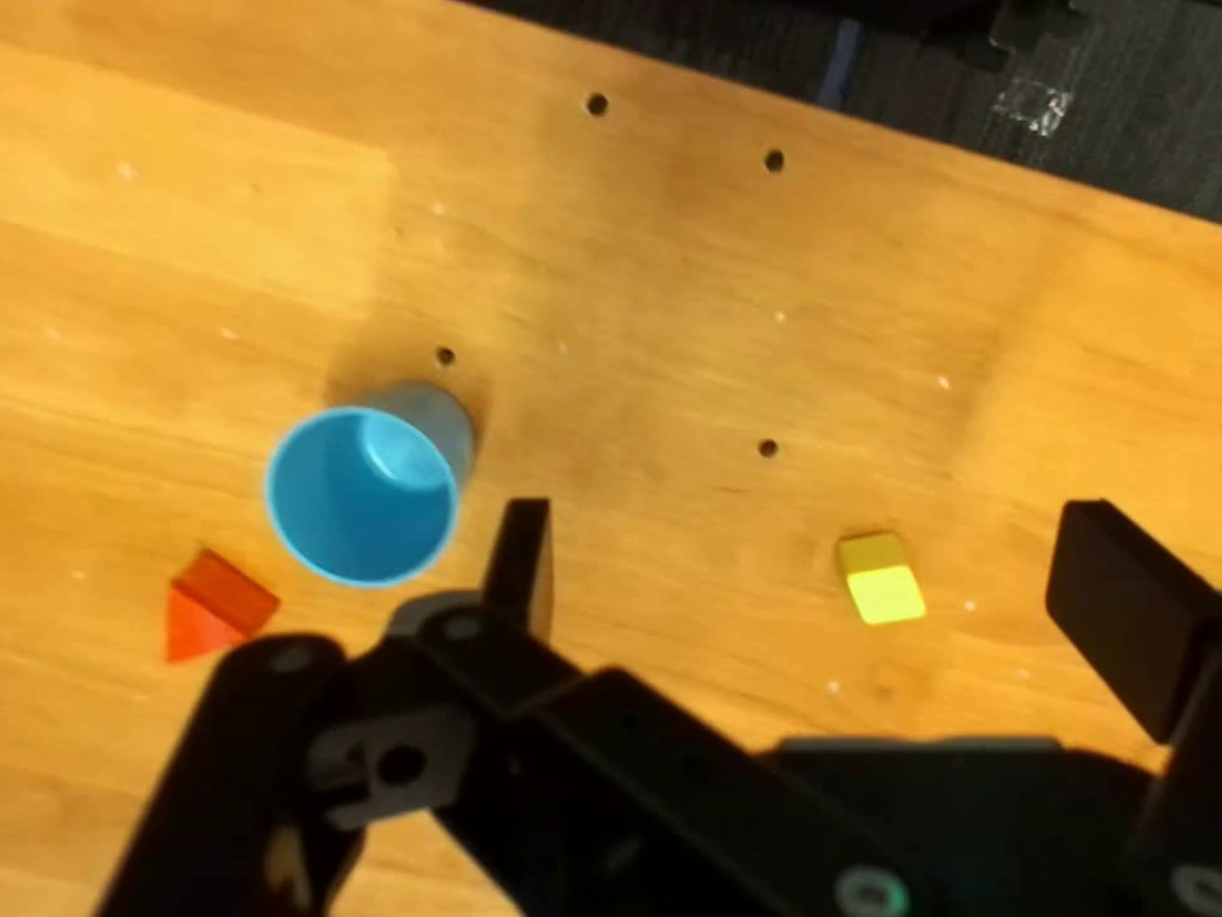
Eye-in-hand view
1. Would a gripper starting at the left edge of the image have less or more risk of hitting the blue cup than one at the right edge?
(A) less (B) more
(B)
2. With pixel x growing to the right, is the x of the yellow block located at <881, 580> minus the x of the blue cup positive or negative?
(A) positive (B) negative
(A)
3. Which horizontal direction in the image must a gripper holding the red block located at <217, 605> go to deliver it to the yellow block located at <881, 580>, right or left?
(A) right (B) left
(A)
